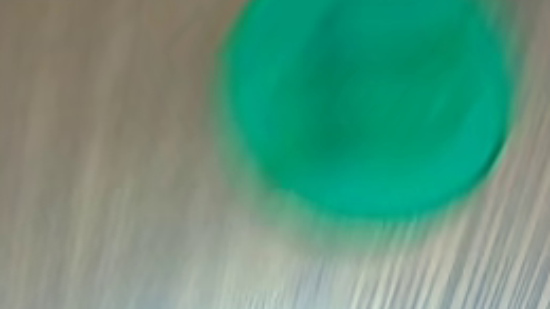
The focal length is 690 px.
Q1. what is distance of the spot at x=104, y=191 to the camera
A1. It's about 0.267 m away.

Q2. What's the range from the camera to the spot at x=341, y=261?
A2. 0.250 m from the camera.

Q3. Which lies at a shorter distance from the camera: the spot at x=17, y=255 or the spot at x=517, y=225?
A3. The spot at x=517, y=225 is nearer.

Q4. Check: the spot at x=257, y=233 nearer than 0.2 m to camera? Return a boolean.
A4. false

